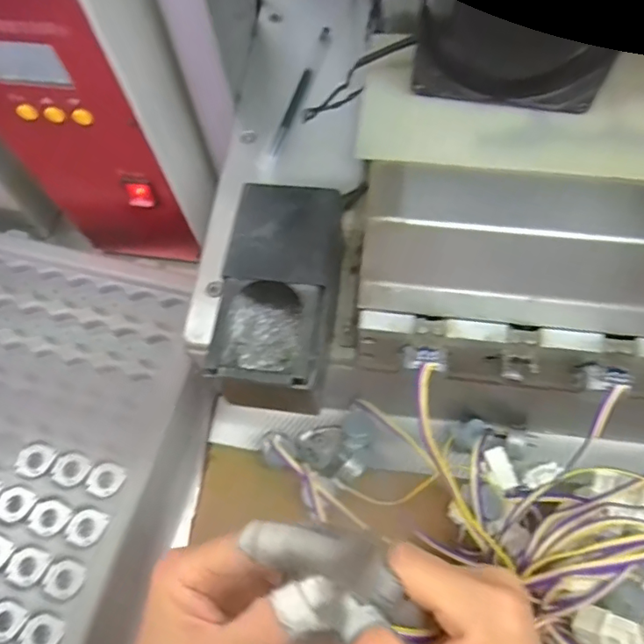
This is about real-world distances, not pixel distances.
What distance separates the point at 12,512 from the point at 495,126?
1.398ft

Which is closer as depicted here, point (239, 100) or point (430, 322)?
point (430, 322)

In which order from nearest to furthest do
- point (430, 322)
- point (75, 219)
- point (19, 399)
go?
point (430, 322)
point (19, 399)
point (75, 219)

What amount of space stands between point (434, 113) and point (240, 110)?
18.3 cm

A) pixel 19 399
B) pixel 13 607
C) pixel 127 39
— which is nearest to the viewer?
pixel 127 39

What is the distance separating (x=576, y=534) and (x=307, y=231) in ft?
0.739

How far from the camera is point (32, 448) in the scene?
425 millimetres

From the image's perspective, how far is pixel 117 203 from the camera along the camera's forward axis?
17.95 inches

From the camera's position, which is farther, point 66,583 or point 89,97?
point 66,583

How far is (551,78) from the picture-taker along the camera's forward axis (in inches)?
10.39

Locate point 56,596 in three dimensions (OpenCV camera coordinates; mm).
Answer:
(-189, 195, 383)

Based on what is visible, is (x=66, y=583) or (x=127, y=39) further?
(x=66, y=583)

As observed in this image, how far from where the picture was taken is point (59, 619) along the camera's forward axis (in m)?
0.377

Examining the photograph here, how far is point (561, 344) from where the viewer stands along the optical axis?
0.256 m

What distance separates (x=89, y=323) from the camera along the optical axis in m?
0.477

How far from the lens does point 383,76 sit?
29.0 cm

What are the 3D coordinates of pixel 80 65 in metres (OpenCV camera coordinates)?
(-0.144, -0.153, 0.320)

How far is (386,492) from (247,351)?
0.512 feet

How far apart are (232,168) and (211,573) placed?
26.8cm

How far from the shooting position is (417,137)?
277 mm

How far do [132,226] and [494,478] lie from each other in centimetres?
38.3

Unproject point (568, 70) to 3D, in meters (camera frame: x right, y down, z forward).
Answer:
(0.119, -0.121, 0.260)

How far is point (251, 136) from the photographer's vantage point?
398 millimetres
